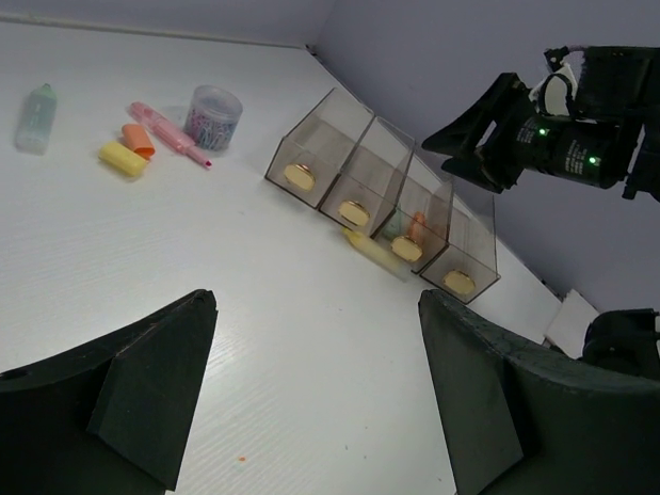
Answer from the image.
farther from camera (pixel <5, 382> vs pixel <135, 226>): pixel <135, 226>
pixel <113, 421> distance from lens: 81 mm
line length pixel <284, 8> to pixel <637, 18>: 571 mm
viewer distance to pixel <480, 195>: 700 mm
